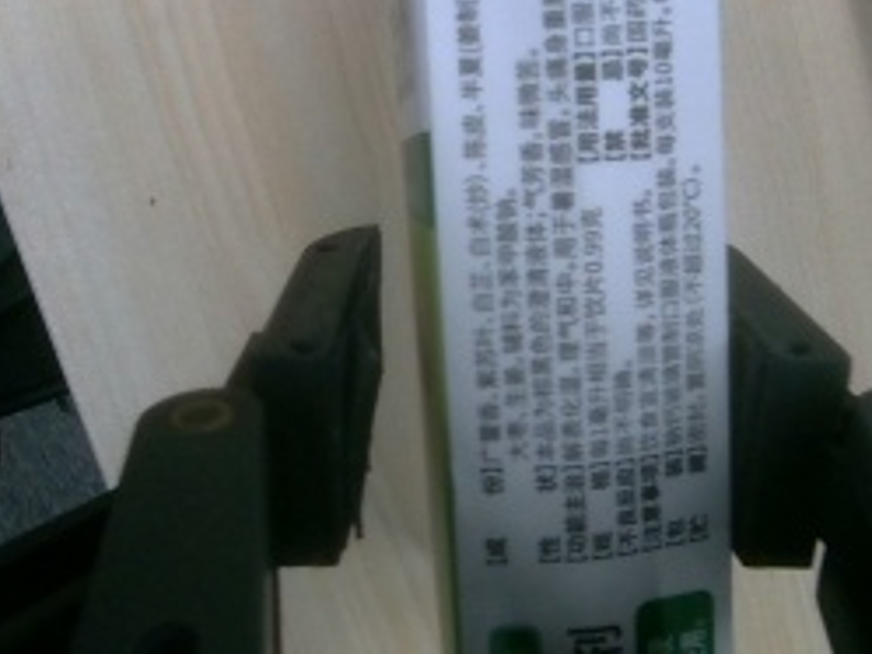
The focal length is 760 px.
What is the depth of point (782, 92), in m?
0.167
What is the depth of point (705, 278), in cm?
6.9
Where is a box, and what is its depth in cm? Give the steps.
Location: (569, 131)
Endpoints: (434, 238), (725, 229)
Size in the image = √((725 − 434)² + (238 − 229)²) = 291 px
Real size ≈ 2.8 cm
Depth = focal length × real size ÷ size in the image = 760 × 2.8 ÷ 291 = 7.3 cm
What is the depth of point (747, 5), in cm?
16.4
